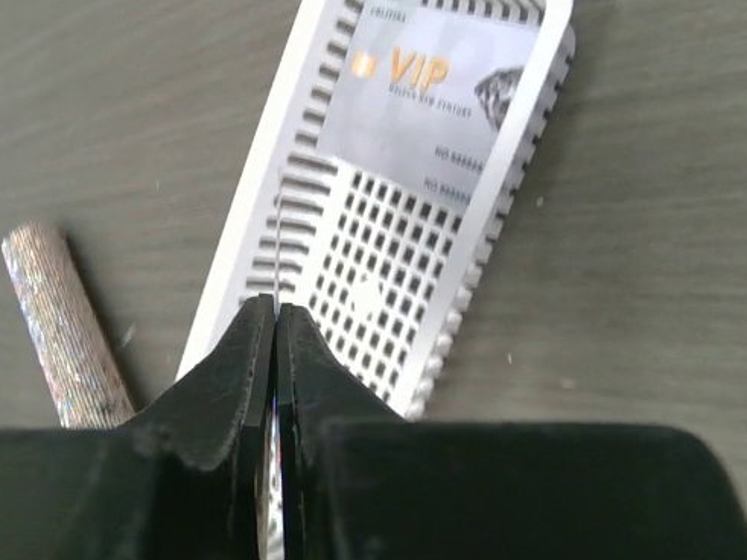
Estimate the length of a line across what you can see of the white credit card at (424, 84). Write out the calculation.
Actual size ≈ 6.5 cm
Opposite edges: (386, 177), (454, 12)
Size in pixels = √((454 - 386)² + (177 - 12)²) = 178 px
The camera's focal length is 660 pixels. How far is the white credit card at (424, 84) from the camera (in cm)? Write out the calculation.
Distance = focal length · actual size / size in pixels = 660 · 6.5 / 178 = 24.1 cm
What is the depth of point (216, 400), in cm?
8.9
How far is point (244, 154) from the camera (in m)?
0.334
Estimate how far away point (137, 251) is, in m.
0.386
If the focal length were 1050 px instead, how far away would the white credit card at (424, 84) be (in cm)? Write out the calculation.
Distance = focal length · actual size / size in pixels = 1050 · 6.5 / 178 = 38.3 cm
